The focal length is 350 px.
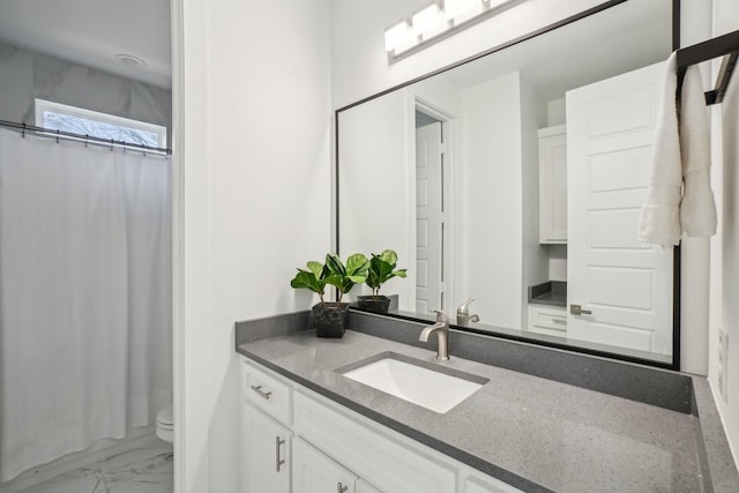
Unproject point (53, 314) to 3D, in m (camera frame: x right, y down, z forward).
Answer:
(-1.76, 0.38, 1.97)

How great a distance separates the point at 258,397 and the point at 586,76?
1.54m

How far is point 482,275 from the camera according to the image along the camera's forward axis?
1.31 meters

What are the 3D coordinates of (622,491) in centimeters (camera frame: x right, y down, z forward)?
(42, 41, 59)

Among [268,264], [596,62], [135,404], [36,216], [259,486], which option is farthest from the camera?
[135,404]

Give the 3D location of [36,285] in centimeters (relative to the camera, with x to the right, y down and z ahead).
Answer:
(-180, 21, 192)

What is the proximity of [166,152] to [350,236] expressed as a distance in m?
1.50

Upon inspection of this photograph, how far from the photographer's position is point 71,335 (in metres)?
2.02

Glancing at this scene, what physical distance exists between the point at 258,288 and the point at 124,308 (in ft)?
4.06

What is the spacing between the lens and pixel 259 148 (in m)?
1.56

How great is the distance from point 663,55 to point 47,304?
113 inches

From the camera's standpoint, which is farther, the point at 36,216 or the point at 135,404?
the point at 135,404

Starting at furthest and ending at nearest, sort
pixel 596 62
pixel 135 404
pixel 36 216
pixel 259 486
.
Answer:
pixel 135 404 → pixel 36 216 → pixel 259 486 → pixel 596 62

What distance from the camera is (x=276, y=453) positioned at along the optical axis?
1.21m

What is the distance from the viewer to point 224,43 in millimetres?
1457

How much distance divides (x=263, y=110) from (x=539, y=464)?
158 centimetres

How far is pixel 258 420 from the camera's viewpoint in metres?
1.33

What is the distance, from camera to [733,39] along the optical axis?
47 centimetres

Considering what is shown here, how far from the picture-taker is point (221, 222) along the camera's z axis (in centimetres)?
144

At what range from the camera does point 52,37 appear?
2072 millimetres

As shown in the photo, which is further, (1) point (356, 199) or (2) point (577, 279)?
(1) point (356, 199)

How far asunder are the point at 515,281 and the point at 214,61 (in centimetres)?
144

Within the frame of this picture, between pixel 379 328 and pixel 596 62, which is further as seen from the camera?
pixel 379 328
